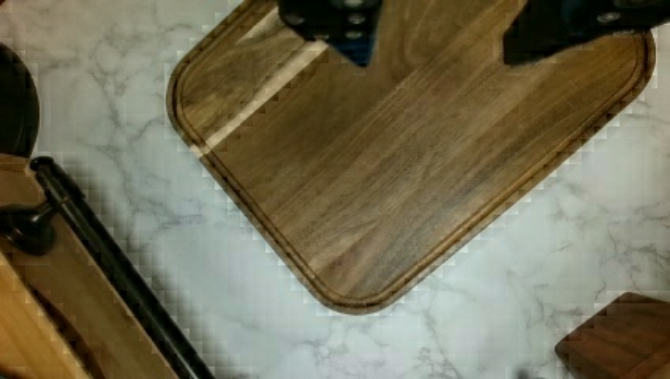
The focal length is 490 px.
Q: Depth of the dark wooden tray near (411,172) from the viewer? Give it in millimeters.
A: The dark wooden tray near (411,172) sits about 447 mm away.
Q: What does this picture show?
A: A wooden board with rounded corners and a grooved edge lies on a white marbled surface, with dark gripper fingers above it and other wooden items at the sides, one with a black bar handle.
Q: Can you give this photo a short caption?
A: Wooden board on a marbled surface
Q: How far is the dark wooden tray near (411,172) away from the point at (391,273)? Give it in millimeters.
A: Approximately 94 mm.
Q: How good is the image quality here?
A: Fairly low, with blocky compression artefacts
